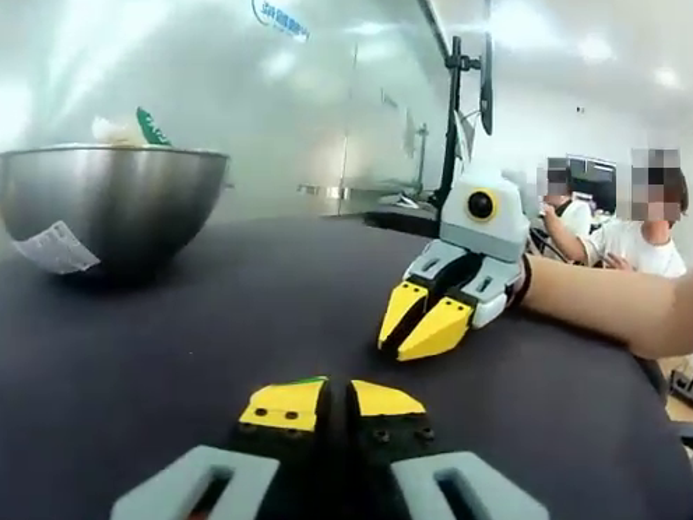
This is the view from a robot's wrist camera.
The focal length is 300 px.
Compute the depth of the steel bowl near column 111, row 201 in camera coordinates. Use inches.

6.0 in.

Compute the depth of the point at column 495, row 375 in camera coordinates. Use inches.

7.0 in.

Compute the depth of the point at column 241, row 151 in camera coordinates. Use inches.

22.5 in.

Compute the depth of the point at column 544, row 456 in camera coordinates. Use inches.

3.9 in.

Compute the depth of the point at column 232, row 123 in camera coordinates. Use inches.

20.9 in.

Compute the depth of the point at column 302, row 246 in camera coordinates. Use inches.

18.3 in.

